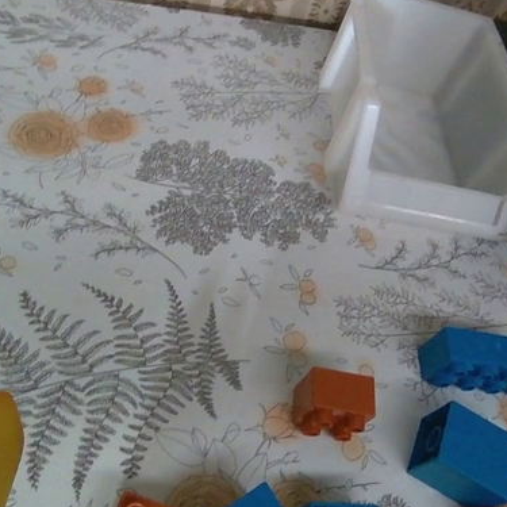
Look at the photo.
- required lateral move for the bricks at pixel <483, 358>: right
- sensor-to-bricks at pixel <483, 358> distance: 28 centimeters
